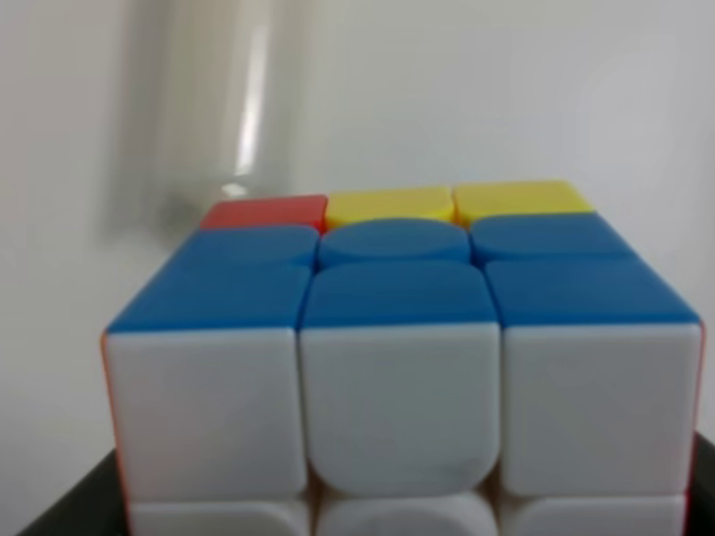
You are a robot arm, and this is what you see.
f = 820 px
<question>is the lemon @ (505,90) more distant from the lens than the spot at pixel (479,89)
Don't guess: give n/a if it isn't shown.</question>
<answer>n/a</answer>
